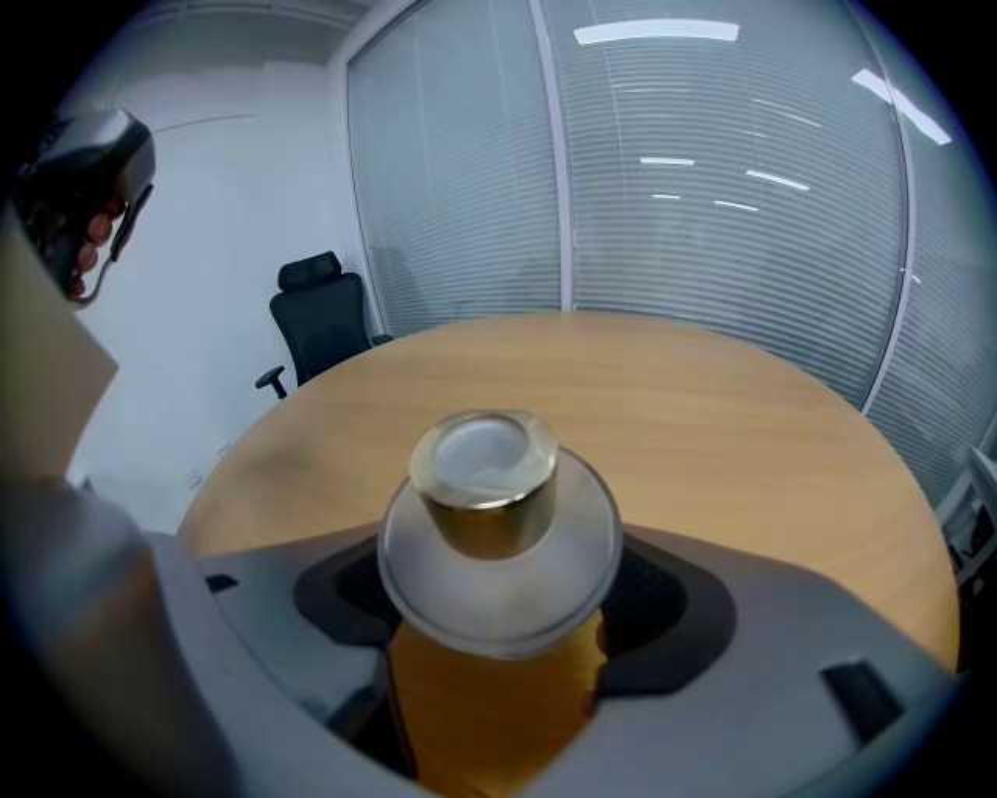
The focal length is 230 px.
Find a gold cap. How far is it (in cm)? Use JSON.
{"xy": [483, 469], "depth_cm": 7.0}
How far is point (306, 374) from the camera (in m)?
1.057
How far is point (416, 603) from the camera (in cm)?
6.3
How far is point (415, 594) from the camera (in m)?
0.064
